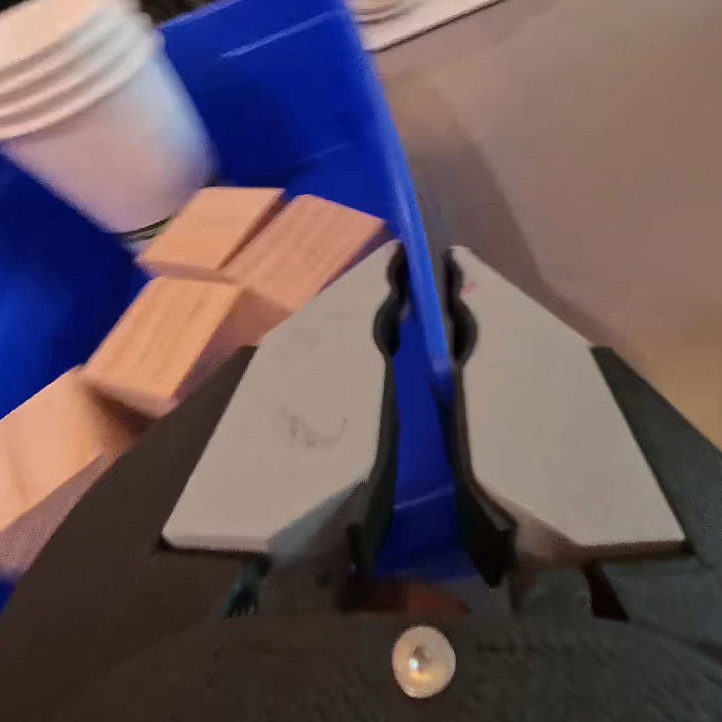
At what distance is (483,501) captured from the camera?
71mm

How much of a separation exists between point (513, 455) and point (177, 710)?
4.7 cm

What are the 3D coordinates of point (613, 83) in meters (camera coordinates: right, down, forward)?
(0.153, -0.166, 0.277)

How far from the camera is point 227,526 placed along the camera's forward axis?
7.2 cm

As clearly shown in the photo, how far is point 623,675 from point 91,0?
0.907ft

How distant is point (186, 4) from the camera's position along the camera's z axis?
7.377 ft

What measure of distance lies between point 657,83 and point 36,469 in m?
0.341

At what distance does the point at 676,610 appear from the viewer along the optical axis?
0.187ft

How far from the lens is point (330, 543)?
0.074 m

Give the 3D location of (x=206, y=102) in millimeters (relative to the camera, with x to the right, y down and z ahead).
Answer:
(-84, -149, 296)

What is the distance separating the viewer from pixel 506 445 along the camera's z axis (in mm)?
76

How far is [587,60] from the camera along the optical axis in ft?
0.975

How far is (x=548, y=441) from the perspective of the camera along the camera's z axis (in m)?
0.076

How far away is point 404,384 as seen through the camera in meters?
0.216

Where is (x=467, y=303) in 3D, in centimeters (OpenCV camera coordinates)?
(2.3, -1.2, 10.4)
